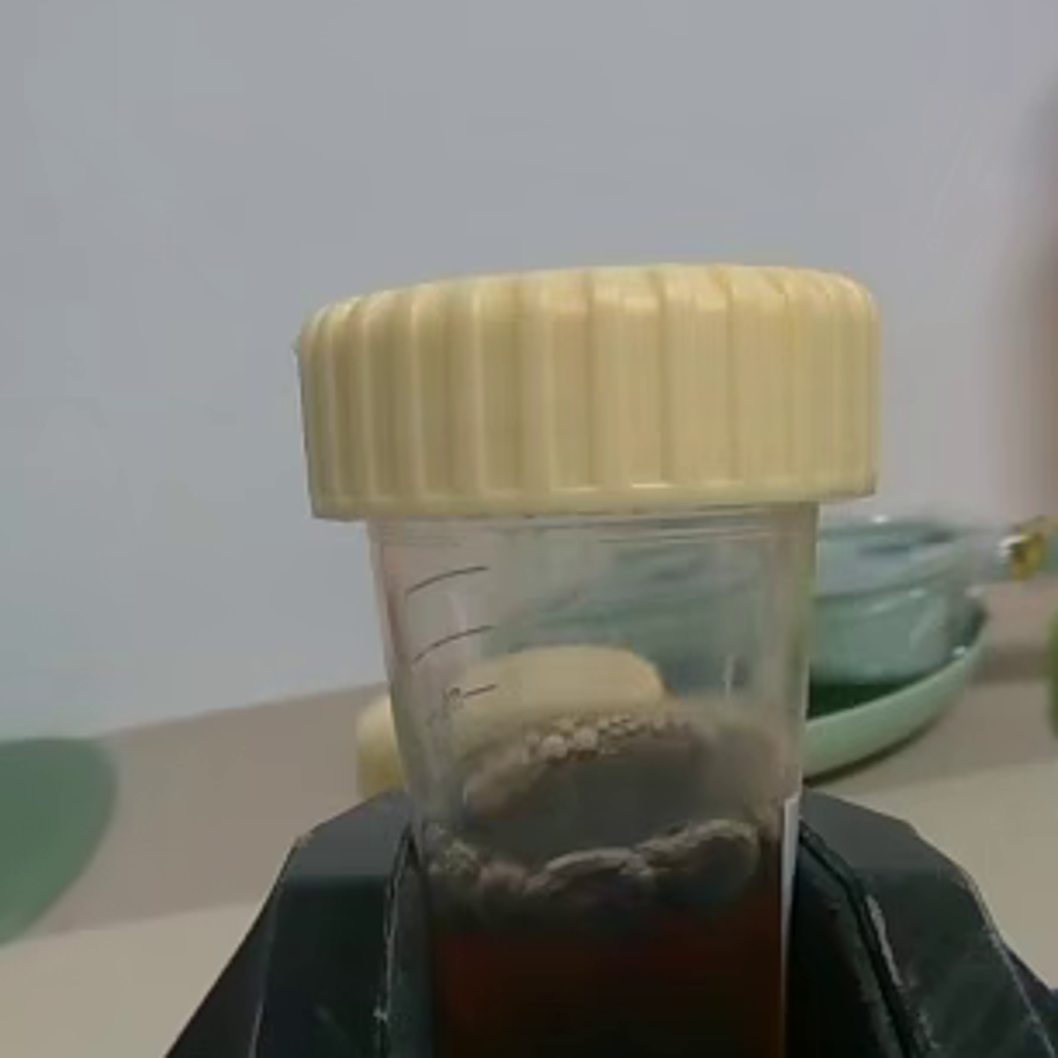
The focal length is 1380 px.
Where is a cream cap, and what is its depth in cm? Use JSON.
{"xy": [641, 388], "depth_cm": 6.6}
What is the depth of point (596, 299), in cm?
6.5
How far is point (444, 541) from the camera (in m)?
0.075
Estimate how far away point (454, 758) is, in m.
0.079
